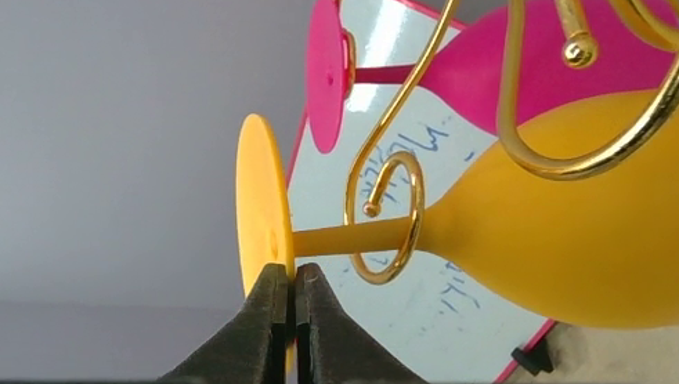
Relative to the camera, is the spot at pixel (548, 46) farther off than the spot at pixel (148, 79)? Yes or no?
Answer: No.
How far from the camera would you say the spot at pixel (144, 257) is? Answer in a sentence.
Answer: The distance between the camera and the spot at pixel (144, 257) comes out to 0.832 m.
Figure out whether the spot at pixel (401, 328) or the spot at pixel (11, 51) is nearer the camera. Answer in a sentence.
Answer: Between the spot at pixel (11, 51) and the spot at pixel (401, 328), the one more in the foreground is the spot at pixel (11, 51).
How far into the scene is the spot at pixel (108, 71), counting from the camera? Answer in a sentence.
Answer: From the lens, the spot at pixel (108, 71) is about 0.597 m away.
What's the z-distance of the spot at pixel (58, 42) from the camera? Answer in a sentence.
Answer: The camera is separated from the spot at pixel (58, 42) by 0.563 m.
